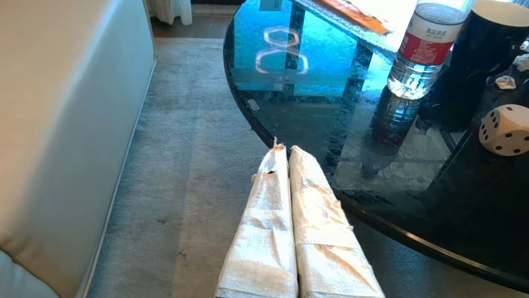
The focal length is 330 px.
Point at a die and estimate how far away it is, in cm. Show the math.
Position in the image: (512, 124)
Opposite edges: (504, 156), (517, 105)
Span in the image = sqrt((517 - 504)^2 + (156 - 105)^2) = 53 px
Real span: about 6.6 cm
Depth = focal length * real span / span in the image = 330 * 6.6 / 53 = 41.1 cm
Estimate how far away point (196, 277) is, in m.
0.759
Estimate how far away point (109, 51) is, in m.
0.658
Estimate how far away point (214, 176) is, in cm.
94.9
